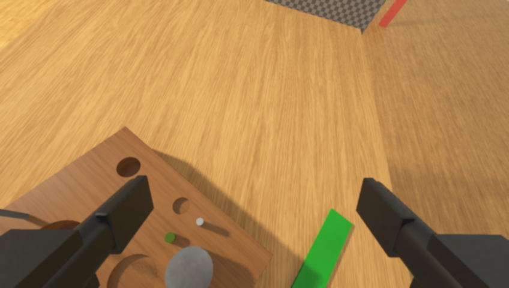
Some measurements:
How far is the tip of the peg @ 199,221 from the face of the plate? 15 mm
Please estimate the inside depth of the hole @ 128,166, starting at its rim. 14 mm
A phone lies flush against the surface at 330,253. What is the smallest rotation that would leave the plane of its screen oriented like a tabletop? 0°
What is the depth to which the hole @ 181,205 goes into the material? 4 mm
